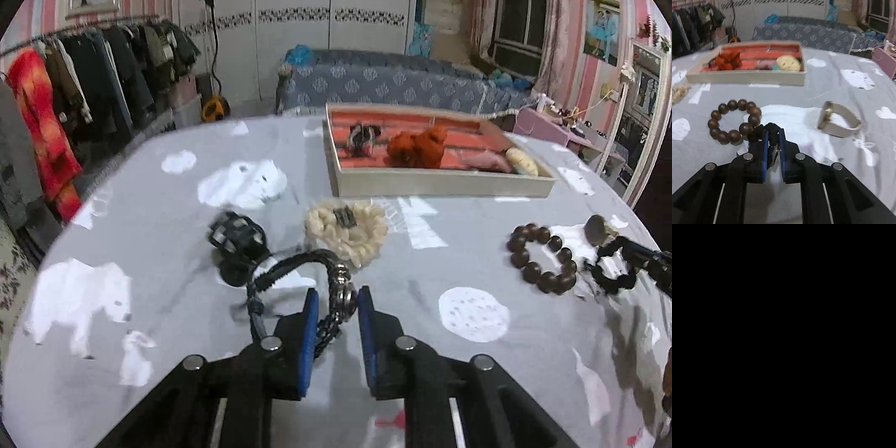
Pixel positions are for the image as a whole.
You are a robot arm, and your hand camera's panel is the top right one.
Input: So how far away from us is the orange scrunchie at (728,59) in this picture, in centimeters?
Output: Estimated at 27.7 cm.
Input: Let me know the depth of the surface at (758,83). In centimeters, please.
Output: It's about 26.9 cm away.
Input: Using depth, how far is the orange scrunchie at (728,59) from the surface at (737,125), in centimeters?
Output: About 19.5 cm.
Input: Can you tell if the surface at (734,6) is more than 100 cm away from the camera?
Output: yes
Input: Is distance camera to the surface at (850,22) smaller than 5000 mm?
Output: yes
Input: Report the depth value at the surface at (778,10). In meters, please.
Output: 2.363 m from the camera.
